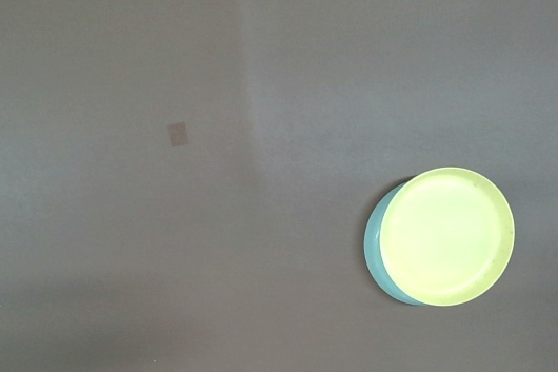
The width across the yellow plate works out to 0.17 m.
